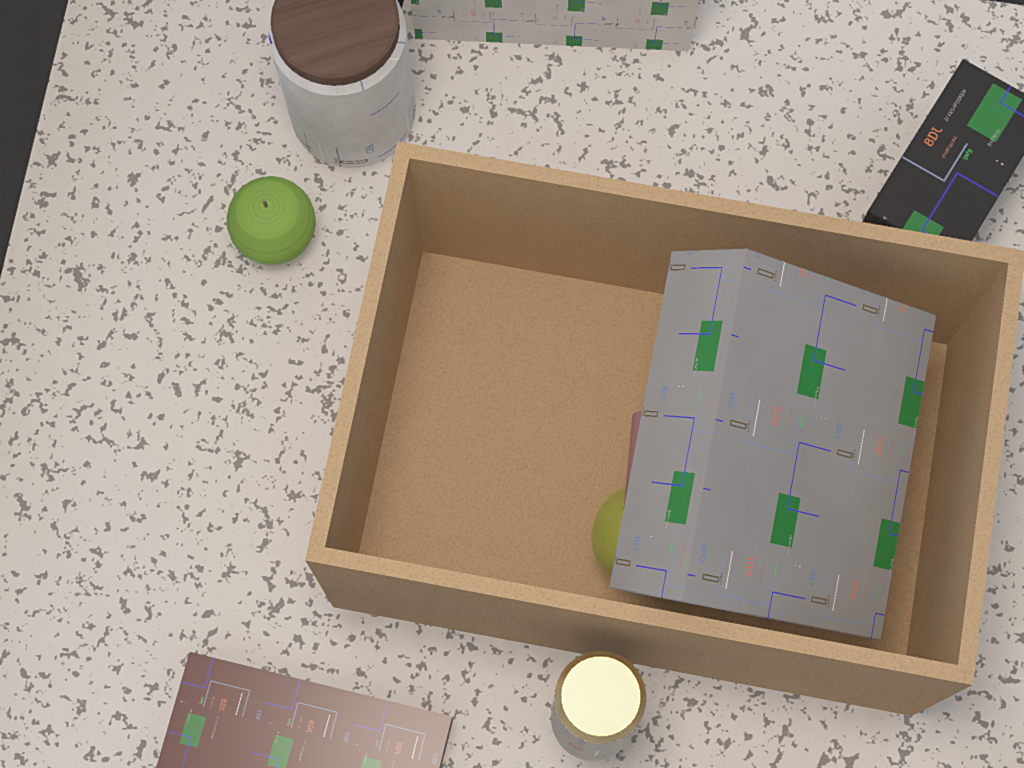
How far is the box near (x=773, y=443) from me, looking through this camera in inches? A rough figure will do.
43 inches
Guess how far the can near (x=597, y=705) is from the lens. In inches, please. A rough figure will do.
43 inches
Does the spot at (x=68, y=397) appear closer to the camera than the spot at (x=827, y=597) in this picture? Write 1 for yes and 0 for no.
0
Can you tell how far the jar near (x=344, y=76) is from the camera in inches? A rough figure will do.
47 inches
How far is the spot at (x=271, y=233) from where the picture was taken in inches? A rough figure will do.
50 inches
